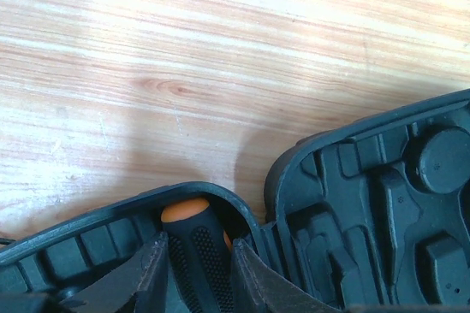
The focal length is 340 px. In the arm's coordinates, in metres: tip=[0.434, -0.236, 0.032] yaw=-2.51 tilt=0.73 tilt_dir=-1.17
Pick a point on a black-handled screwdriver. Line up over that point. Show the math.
Black-handled screwdriver: pixel (199, 245)
Spot straight below the gripper: (191, 230)
Gap right in the image: about -0.002 m
Gap up in the image: about 0.003 m
Image right, in the arm's axes = (cos(yaw), sin(yaw)) = (cos(-2.51), sin(-2.51)) = (-0.807, -0.590)
Image up, in the arm's axes = (-sin(yaw), cos(yaw)) = (0.590, -0.807)
Move = gap right * image right + gap up * image up = -0.002 * (-0.807, -0.590) + 0.003 * (0.590, -0.807) = (0.003, -0.001) m
Goal = tip + move = (0.434, -0.236) + (0.003, -0.001) = (0.437, -0.237) m
Distance to move = sqrt(0.003^2 + (-0.001)^2) = 0.003 m
Already lined up (within 0.02 m)? 0.003 < 0.02, so yes
